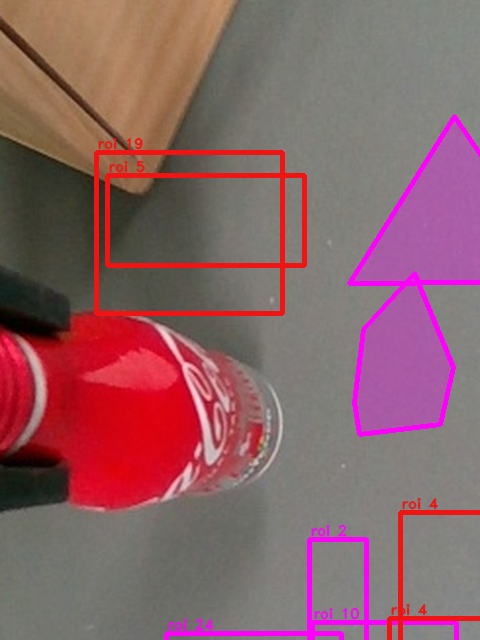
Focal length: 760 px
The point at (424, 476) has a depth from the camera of thirty-four centimetres.
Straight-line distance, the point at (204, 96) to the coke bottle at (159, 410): twenty-five centimetres.
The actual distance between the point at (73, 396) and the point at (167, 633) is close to twenty-five centimetres.
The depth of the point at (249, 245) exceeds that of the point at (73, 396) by twenty-two centimetres.
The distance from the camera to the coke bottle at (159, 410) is eighteen centimetres.
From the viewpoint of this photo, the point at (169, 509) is thirty-seven centimetres away.
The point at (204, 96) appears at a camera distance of forty centimetres.
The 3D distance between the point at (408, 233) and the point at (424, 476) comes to eleven centimetres.
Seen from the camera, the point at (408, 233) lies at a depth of thirty-six centimetres.
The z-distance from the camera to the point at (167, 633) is thirty-six centimetres.
